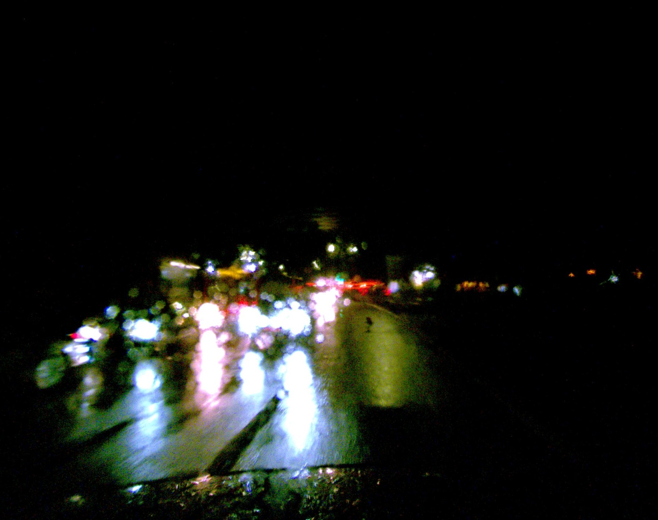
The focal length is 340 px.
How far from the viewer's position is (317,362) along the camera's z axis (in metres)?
8.12

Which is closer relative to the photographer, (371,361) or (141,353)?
(371,361)

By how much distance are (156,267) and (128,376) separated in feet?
41.9

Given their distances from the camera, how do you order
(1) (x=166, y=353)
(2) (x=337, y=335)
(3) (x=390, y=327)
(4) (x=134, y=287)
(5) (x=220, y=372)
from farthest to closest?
(4) (x=134, y=287)
(3) (x=390, y=327)
(2) (x=337, y=335)
(1) (x=166, y=353)
(5) (x=220, y=372)

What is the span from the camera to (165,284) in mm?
20259

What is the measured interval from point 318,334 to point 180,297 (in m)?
11.8

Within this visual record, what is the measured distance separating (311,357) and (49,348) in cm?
496

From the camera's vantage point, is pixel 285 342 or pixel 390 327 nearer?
pixel 285 342

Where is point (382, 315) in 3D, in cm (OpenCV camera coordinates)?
(364, 360, 2198)

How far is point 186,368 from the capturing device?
8318 millimetres

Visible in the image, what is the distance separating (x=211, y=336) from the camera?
16003 millimetres

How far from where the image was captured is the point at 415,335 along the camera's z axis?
37.9 ft

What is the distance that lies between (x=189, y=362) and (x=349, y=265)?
5908cm

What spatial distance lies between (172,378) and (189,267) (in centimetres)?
1625

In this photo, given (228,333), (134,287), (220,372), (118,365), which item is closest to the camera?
(220,372)

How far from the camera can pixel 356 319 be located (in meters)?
18.8

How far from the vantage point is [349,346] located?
10278 millimetres

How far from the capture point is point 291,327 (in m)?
10.7

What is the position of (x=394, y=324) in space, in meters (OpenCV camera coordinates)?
(3.11, 3.00, 15.51)

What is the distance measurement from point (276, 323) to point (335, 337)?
8.70 feet

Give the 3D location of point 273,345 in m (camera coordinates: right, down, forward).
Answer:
(-1.64, 2.57, 10.40)

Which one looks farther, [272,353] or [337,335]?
[337,335]

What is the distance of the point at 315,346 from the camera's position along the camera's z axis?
10.5m
